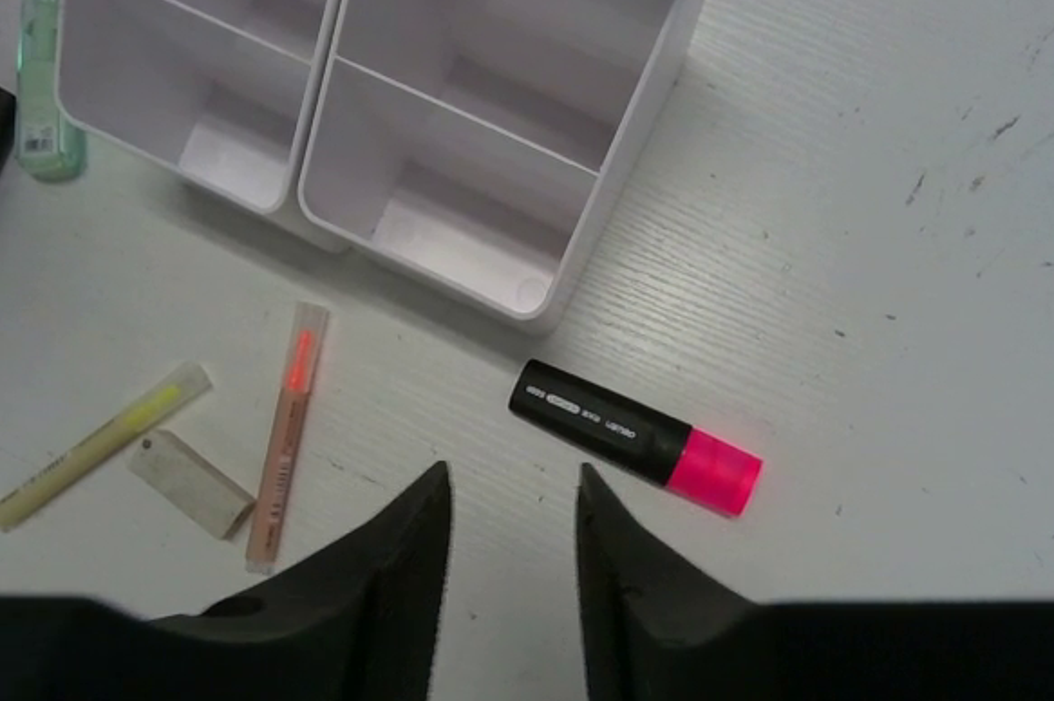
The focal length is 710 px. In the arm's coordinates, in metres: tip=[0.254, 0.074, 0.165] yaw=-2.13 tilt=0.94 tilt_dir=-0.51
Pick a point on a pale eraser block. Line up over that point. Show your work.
Pale eraser block: at (183, 477)
Spot straight below the gripper: (554, 458)
Error right in the image ≈ -0.160 m
Error up in the image ≈ -0.010 m
Image right, in the arm's axes = (cos(yaw), sin(yaw)) = (cos(-2.13), sin(-2.13)) = (-0.531, -0.848)
Image up, in the arm's axes = (-sin(yaw), cos(yaw)) = (0.848, -0.531)
Move = error right * image right + error up * image up = -0.160 * (-0.531, -0.848) + (-0.010) * (0.848, -0.531) = (0.076, 0.141) m
Target = tip + move = (0.254, 0.074) + (0.076, 0.141) = (0.330, 0.215) m
Distance to move = sqrt(0.076^2 + 0.141^2) = 0.160 m
Lined up to begin with (within 0.02 m)? 0.160 >= 0.02, so no
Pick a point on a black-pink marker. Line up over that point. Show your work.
Black-pink marker: at (611, 425)
Spot straight below the gripper: (554, 458)
Error right in the image ≈ 0.024 m
Error up in the image ≈ 0.014 m
Image right, in the arm's axes = (cos(yaw), sin(yaw)) = (cos(-2.13), sin(-2.13)) = (-0.531, -0.848)
Image up, in the arm's axes = (-sin(yaw), cos(yaw)) = (0.848, -0.531)
Move = error right * image right + error up * image up = 0.024 * (-0.531, -0.848) + 0.014 * (0.848, -0.531) = (-0.001, -0.028) m
Target = tip + move = (0.254, 0.074) + (-0.001, -0.028) = (0.253, 0.046) m
Distance to move = sqrt((-0.001)^2 + (-0.028)^2) = 0.028 m
Lined up to begin with (within 0.02 m)? 0.028 >= 0.02, so no
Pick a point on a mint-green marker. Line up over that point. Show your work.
Mint-green marker: at (49, 145)
Spot straight below the gripper: (554, 458)
Error right in the image ≈ -0.223 m
Error up in the image ≈ 0.136 m
Image right, in the arm's axes = (cos(yaw), sin(yaw)) = (cos(-2.13), sin(-2.13)) = (-0.531, -0.848)
Image up, in the arm's axes = (-sin(yaw), cos(yaw)) = (0.848, -0.531)
Move = error right * image right + error up * image up = -0.223 * (-0.531, -0.848) + 0.136 * (0.848, -0.531) = (0.234, 0.117) m
Target = tip + move = (0.254, 0.074) + (0.234, 0.117) = (0.488, 0.191) m
Distance to move = sqrt(0.234^2 + 0.117^2) = 0.262 m
Lined up to begin with (within 0.02 m)? 0.262 >= 0.02, so no
